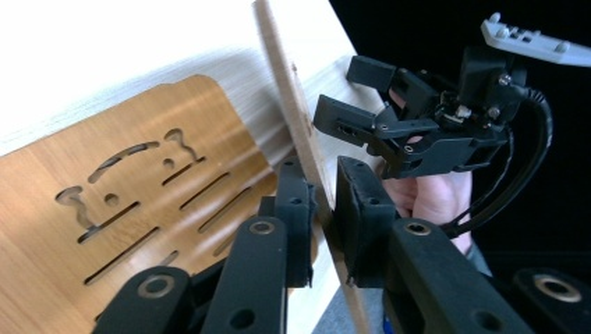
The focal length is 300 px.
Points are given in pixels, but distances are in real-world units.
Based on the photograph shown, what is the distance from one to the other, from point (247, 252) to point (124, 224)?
9.7 cm

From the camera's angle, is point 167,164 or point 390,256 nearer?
point 390,256

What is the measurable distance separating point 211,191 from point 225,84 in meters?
0.073

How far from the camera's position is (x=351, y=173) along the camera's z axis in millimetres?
96

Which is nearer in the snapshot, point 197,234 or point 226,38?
point 197,234

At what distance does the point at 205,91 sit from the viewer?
175 mm

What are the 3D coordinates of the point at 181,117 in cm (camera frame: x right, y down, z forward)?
(-6.1, -2.7, 16.2)

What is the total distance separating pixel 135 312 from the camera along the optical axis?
52mm

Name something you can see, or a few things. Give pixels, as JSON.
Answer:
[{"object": "upright board", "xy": [292, 105]}]

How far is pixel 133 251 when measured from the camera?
13.5cm

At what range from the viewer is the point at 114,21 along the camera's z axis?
0.518 ft

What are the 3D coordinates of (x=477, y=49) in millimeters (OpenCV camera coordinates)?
(115, -75, 190)

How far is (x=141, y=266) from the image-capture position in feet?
0.447

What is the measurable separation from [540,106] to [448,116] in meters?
0.049

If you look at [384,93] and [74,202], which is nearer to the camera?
[74,202]

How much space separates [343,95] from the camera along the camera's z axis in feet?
0.916

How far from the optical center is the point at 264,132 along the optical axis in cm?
20.9

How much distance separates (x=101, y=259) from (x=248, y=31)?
0.563ft
